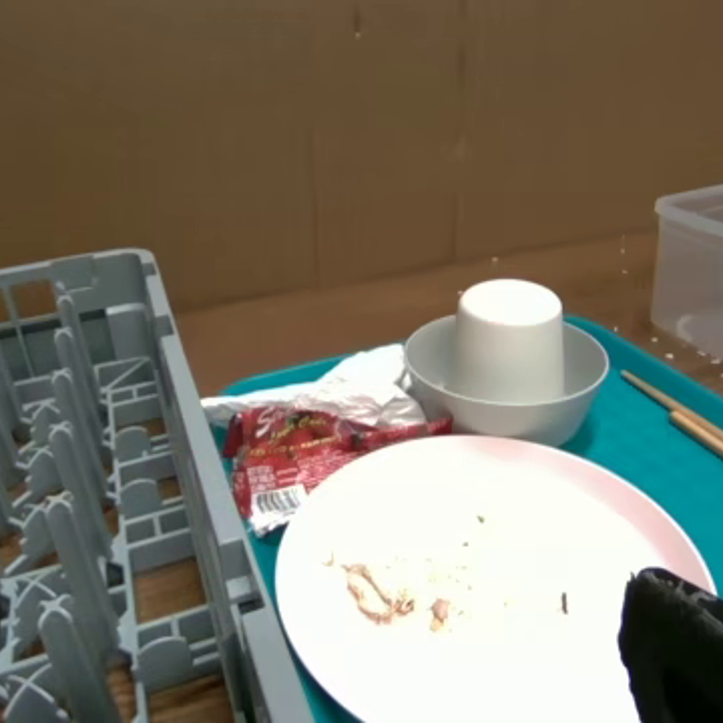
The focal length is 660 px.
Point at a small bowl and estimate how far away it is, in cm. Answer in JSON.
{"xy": [541, 422], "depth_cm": 35.4}
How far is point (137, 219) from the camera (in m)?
0.573
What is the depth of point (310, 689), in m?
0.262
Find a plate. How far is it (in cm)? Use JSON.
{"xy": [501, 513], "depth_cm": 33.0}
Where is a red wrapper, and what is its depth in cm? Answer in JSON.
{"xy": [286, 444], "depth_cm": 35.6}
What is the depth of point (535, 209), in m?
0.674
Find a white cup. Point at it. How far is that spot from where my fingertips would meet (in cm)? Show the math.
Where the fingertips would meet: pixel (307, 593), depth: about 9.5 cm
White cup: pixel (509, 362), depth: about 36.2 cm
Ahead = object depth - fingertip depth = 36.2 - 9.5 = 26.7 cm
Right of the fingertips: about 10.9 cm
Down from the fingertips: about -3.4 cm
Distance = sqrt(ahead^2 + right^2 + down^2) = sqrt(26.7^2 + 10.9^2 + (-3.4)^2) = 29.0 cm
